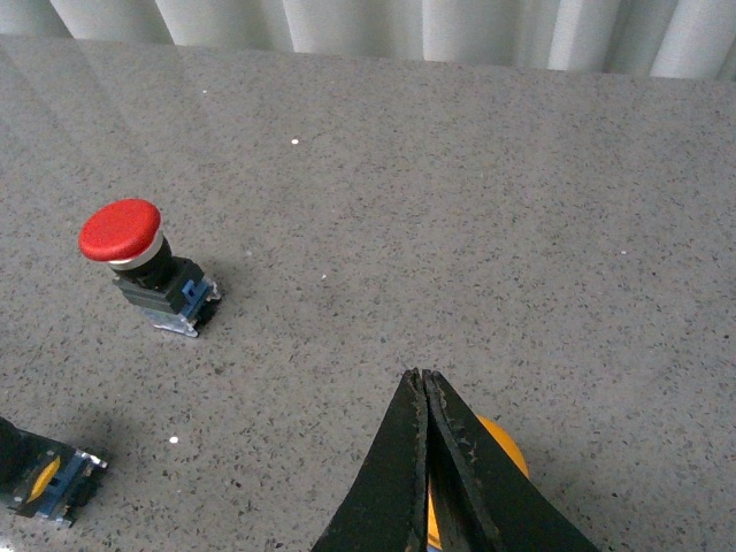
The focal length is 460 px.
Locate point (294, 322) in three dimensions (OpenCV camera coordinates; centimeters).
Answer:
(-4.2, 2.4, 26.5)

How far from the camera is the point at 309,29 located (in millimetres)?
458

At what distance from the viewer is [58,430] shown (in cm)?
24.0

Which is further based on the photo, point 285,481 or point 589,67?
point 589,67

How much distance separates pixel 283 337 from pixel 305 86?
275 millimetres

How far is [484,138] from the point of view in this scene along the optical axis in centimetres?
34.7

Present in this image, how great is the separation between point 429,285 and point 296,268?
85mm

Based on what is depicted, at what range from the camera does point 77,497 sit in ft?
0.69

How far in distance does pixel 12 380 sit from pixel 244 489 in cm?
16.4

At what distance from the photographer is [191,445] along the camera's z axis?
0.23 m

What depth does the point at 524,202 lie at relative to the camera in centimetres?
30.0

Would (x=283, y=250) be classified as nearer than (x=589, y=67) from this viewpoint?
Yes

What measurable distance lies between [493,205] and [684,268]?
0.11 m

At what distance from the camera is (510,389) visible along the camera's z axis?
224mm

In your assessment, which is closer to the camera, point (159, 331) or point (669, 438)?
point (669, 438)

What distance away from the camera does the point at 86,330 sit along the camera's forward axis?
0.28m

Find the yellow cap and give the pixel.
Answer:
(506, 450)

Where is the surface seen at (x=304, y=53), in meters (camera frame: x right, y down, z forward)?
(-0.067, -0.237, 0.472)
